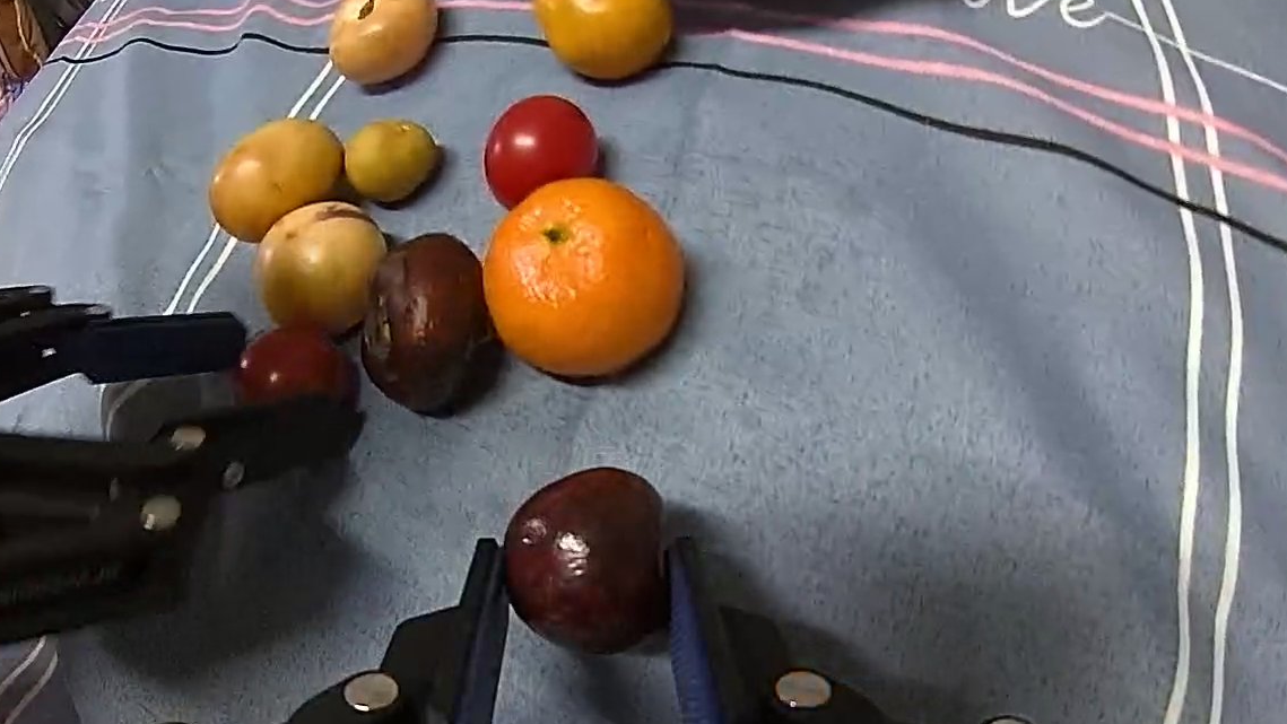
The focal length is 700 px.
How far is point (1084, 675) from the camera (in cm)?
10.4
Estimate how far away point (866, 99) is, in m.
0.171
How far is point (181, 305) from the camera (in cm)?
21.7
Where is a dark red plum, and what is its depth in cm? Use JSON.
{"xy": [585, 576], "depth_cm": 11.1}
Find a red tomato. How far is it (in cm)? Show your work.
Pixel: (540, 150)
Opposite edges: (481, 168), (592, 125)
Size in the image = sqrt((592 - 481)^2 + (168 - 125)^2) = 119 px
Actual size ≈ 3.1 cm
Depth = focal length * actual size / size in the image = 700 * 3.1 / 119 = 18.2 cm
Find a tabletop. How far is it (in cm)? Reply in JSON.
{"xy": [939, 382], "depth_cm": 13.7}
